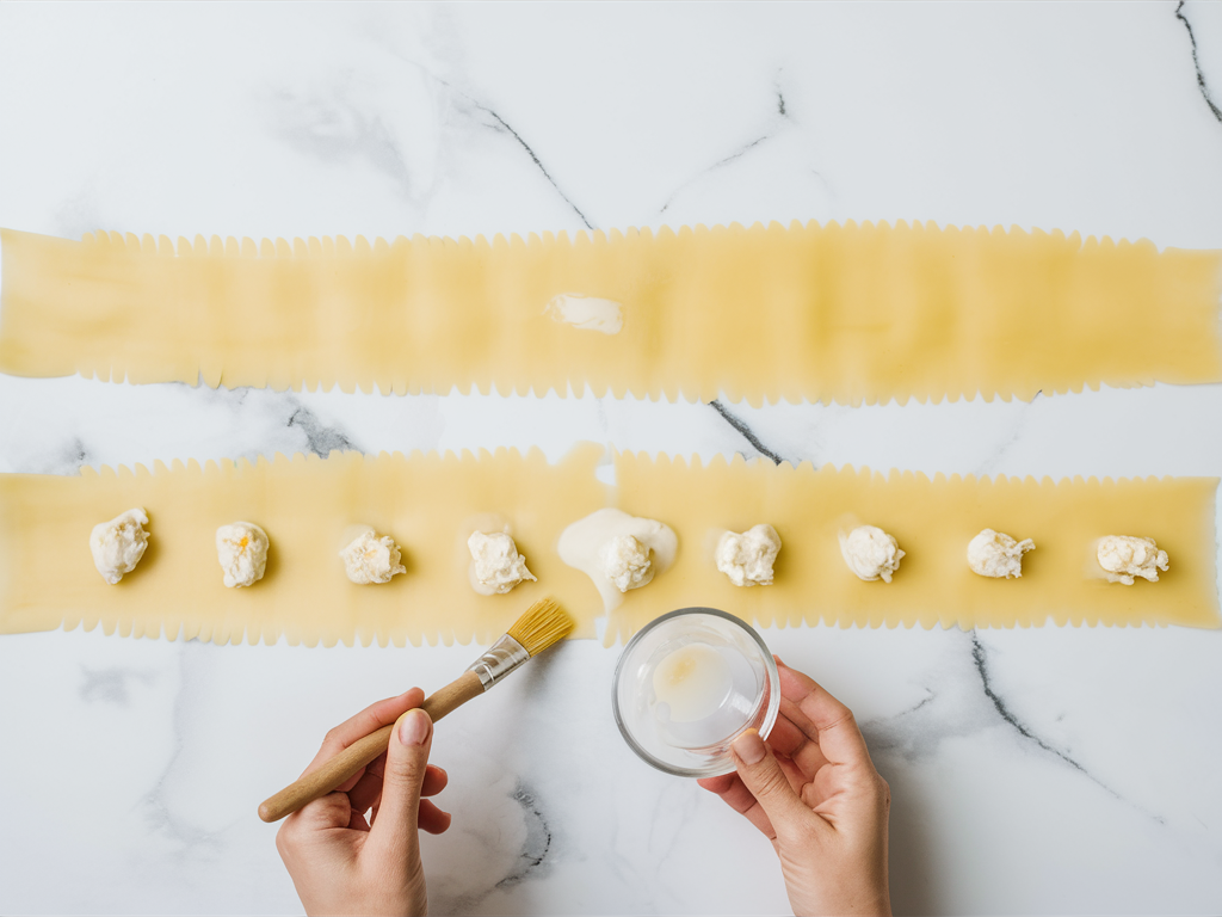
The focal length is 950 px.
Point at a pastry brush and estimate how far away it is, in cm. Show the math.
Location: (436, 705)
Edges: (264, 819), (565, 614)
Span in pixels = sqrt((565 - 264)^2 + (819 - 614)^2) = 364 px
Real span: about 18.4 cm
Depth = focal length * real span / span in pixels = 950 * 18.4 / 364 = 48.0 cm
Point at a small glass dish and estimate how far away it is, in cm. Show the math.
Location: (695, 690)
Edges: (637, 754), (751, 627)
Span in pixels = sqrt((751 - 637)^2 + (754 - 627)^2) = 171 px
Real span: about 8.4 cm
Depth = focal length * real span / span in pixels = 950 * 8.4 / 171 = 46.7 cm
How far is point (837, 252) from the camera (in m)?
0.53
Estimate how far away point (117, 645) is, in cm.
53.1
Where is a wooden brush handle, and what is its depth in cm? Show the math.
Location: (362, 752)
Edges: (261, 818), (476, 678)
Span in pixels = sqrt((476 - 261)^2 + (818 - 678)^2) = 257 px
Real span: about 12.0 cm
Depth = focal length * real span / span in pixels = 950 * 12.0 / 257 = 44.4 cm
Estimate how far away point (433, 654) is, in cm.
52.5
